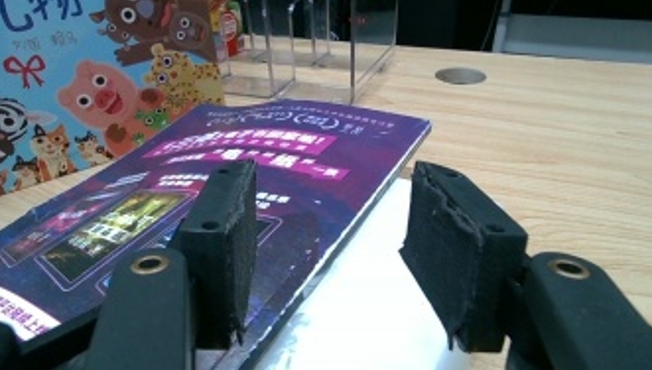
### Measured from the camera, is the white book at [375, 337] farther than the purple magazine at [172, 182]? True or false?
False.

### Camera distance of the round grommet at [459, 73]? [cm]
Its depth is about 44.9 cm.

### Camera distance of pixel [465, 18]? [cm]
Roughly 162.8 cm.

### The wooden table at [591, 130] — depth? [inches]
It's roughly 13.2 in from the lens.

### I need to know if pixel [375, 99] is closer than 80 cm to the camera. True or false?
True.

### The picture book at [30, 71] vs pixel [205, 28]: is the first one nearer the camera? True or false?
True.

